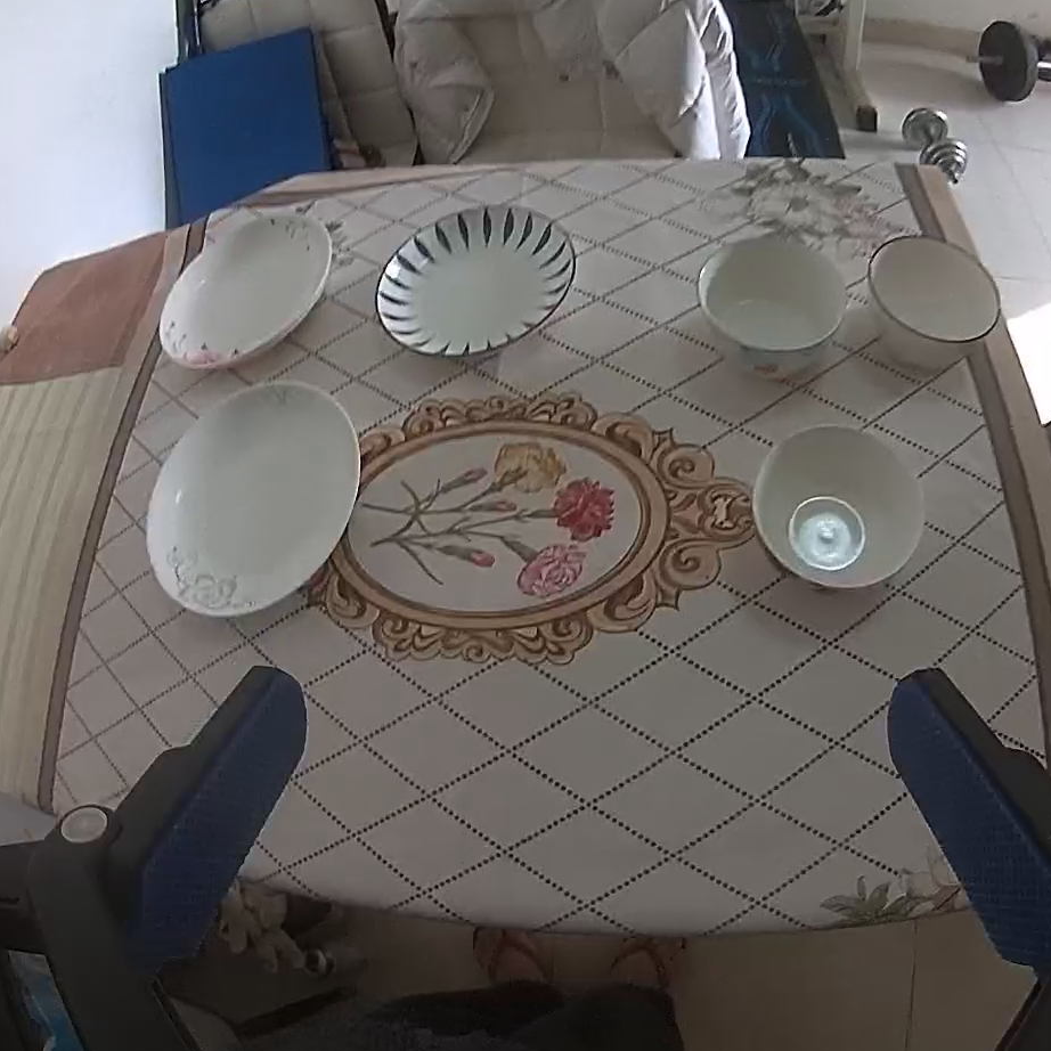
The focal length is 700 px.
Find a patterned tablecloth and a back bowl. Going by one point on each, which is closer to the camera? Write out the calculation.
Patterned tablecloth: pixel (556, 725), depth ≈ 41.7 cm
Back bowl: pixel (773, 306), depth ≈ 54.8 cm
Compare the depths: 41.7 < 54.8
Closer: patterned tablecloth
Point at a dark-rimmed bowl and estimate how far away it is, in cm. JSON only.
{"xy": [933, 298], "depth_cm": 52.2}
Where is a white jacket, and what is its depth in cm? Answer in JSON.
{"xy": [568, 30], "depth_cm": 95.2}
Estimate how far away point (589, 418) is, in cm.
51.7
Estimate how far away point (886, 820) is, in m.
0.36
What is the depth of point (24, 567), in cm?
51.5
